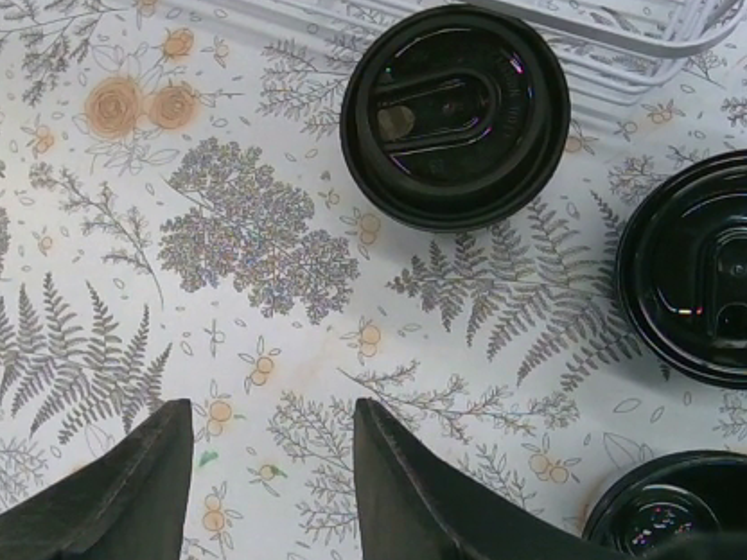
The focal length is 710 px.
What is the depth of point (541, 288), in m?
0.35
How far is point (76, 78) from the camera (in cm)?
44.6
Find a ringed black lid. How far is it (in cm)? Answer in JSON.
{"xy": [733, 262], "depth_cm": 27.4}
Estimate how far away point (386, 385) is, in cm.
37.2
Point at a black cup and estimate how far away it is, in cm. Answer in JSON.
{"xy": [677, 496], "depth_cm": 30.9}
